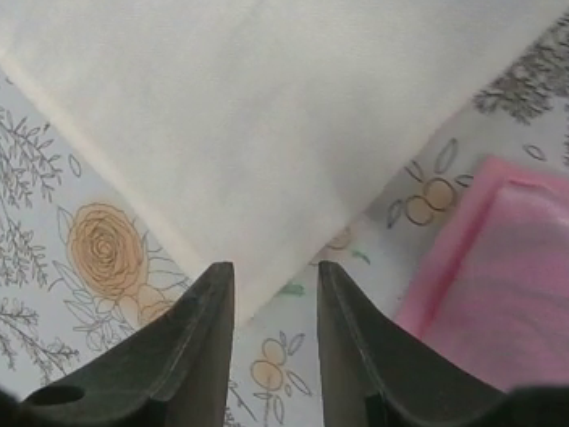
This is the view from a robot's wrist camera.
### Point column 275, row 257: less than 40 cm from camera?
Yes.

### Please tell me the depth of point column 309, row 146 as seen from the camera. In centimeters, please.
Approx. 19.9 cm.

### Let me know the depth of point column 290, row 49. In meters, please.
Approx. 0.194 m.

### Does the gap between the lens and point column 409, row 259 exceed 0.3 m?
No.

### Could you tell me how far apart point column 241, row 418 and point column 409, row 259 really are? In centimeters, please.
Approx. 9.3 cm.

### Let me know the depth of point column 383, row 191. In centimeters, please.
Approx. 19.1 cm.

